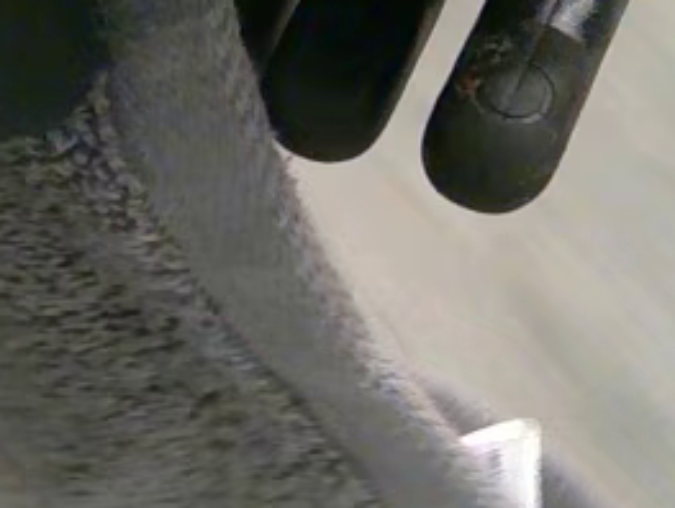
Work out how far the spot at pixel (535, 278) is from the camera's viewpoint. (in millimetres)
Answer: 595 millimetres, roughly.
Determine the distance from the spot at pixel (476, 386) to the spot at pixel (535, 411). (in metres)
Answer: ~0.035 metres
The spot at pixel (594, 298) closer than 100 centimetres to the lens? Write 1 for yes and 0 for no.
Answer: 1
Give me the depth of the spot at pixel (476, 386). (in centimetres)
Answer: 60.8 centimetres, roughly.
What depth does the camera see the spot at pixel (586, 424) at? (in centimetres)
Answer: Looks like 59.5 centimetres.
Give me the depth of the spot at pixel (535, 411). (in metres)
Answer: It's 0.602 metres away.
